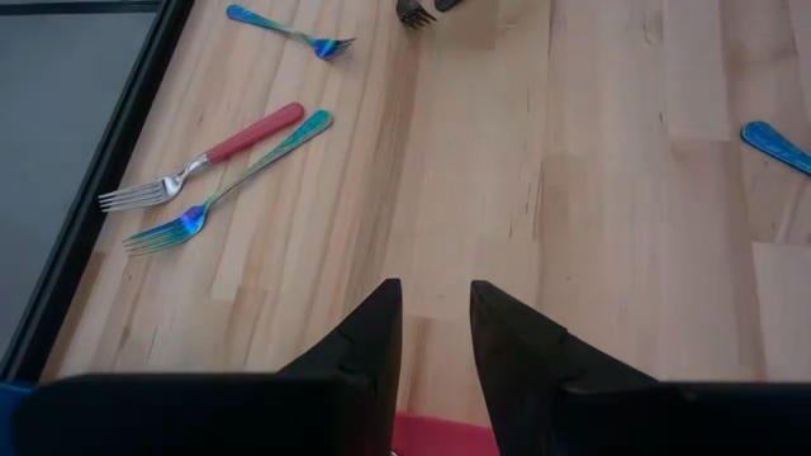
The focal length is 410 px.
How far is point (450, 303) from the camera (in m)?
0.297
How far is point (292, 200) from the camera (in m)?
0.349
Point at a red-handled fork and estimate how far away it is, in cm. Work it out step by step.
Location: (150, 194)
Endpoints: (107, 211), (302, 116)
Size in the image = √((302 − 107)² + (211 − 116)²) = 217 px
True size ≈ 19.8 cm
Depth = focal length × true size / size in the image = 410 × 19.8 / 217 = 37.4 cm
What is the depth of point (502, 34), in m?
0.370
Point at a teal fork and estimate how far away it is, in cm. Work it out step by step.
Location: (175, 232)
Endpoints: (133, 255), (331, 123)
Size in the image = √((331 − 133)² + (255 − 123)²) = 238 px
True size ≈ 21.0 cm
Depth = focal length × true size / size in the image = 410 × 21.0 / 238 = 36.2 cm
